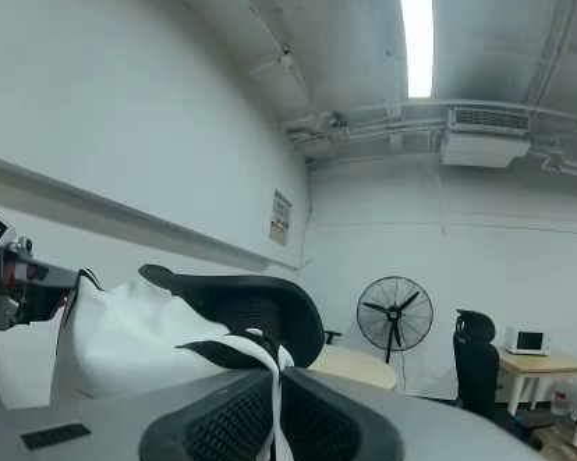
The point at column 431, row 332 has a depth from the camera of 1.98 metres.
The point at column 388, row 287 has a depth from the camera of 2.10 metres.
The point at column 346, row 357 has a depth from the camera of 1.30 metres.
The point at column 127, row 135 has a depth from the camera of 0.96 metres.
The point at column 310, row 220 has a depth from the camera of 3.06 metres.
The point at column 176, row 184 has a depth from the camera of 1.24 metres.
